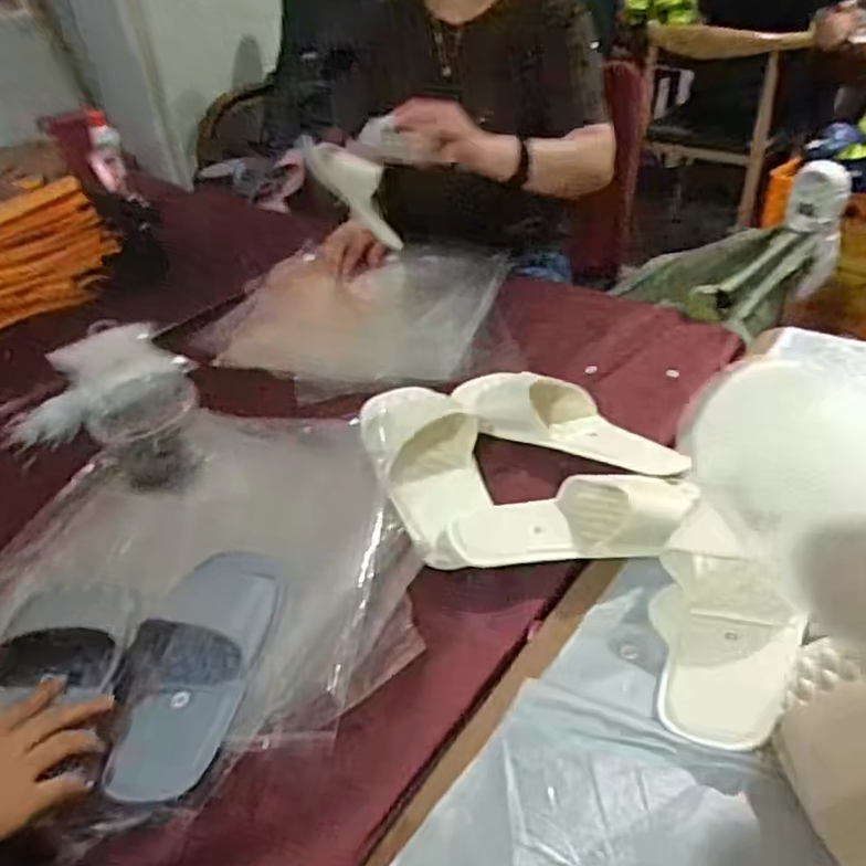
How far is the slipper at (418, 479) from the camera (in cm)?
80.3
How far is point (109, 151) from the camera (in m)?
1.390
